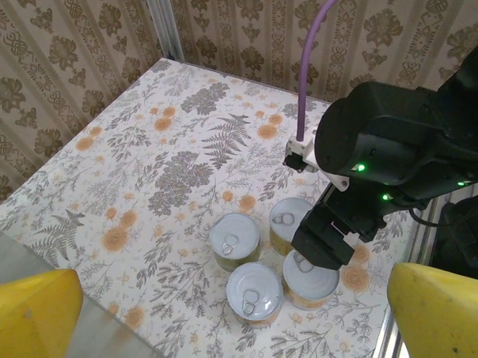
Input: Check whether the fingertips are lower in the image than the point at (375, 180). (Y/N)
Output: Y.
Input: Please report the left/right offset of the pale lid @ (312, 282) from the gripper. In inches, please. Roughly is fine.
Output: 4 inches right.
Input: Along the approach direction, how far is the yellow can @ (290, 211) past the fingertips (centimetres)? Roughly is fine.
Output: 33 centimetres.
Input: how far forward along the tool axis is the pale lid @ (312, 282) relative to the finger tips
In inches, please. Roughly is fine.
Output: 9 inches.
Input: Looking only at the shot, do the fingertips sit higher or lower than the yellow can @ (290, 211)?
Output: Lower.
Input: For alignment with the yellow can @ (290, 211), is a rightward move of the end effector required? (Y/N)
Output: Y.
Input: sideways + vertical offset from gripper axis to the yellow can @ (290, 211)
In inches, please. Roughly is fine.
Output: 4 inches right, 8 inches down.
